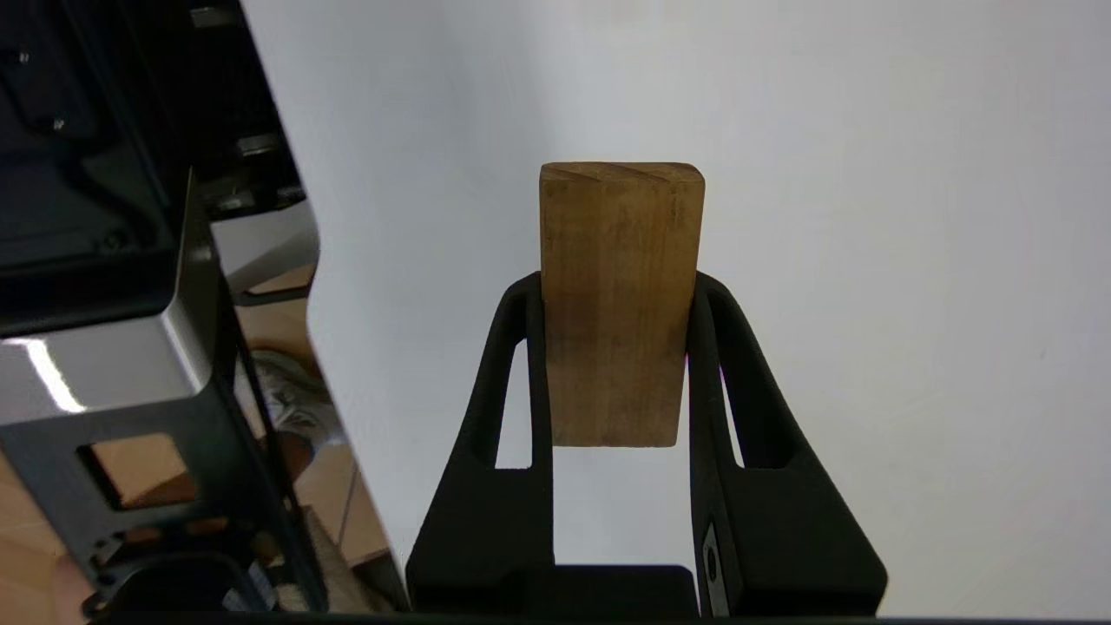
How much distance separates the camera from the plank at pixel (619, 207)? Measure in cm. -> Close to 9.3 centimeters.
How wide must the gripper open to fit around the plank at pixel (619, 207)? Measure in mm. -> Maybe 26 millimeters.
